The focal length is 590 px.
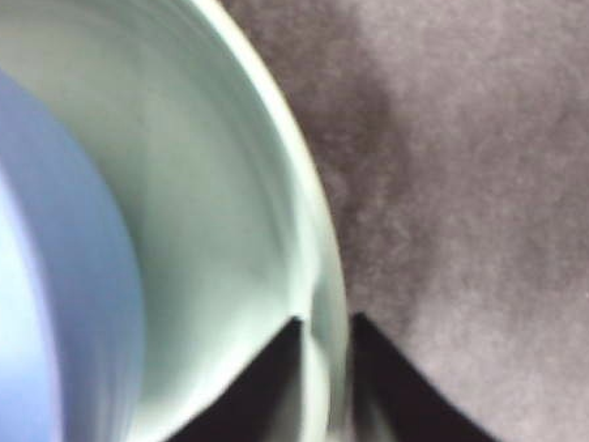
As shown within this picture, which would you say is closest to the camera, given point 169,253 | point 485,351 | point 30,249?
point 30,249

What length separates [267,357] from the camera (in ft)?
0.34

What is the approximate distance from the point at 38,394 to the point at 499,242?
12.4cm

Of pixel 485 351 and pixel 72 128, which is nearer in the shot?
pixel 485 351

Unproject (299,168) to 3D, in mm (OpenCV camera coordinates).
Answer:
(1, -11, 118)

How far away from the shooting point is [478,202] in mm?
126

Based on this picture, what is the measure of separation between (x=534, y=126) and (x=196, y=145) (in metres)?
0.08

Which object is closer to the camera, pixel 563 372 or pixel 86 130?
pixel 563 372

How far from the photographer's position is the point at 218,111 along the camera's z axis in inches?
5.42

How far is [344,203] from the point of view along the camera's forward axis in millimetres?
136

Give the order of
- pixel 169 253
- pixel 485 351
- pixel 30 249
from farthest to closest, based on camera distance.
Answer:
1. pixel 169 253
2. pixel 485 351
3. pixel 30 249

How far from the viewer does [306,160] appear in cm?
11.8

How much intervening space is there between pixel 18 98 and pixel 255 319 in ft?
0.24

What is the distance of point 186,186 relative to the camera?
0.483ft

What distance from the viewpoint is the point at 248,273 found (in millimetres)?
145

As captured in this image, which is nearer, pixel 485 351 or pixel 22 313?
pixel 485 351

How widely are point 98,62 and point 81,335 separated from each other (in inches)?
2.83

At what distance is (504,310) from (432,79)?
53 mm

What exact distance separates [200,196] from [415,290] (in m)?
0.06

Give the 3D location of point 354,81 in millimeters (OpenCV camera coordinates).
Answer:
(14, -31, 131)

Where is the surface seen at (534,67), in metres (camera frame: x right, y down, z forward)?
(0.050, -0.032, 0.119)

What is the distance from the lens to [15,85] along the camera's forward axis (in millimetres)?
132

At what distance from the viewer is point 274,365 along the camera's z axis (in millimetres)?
99
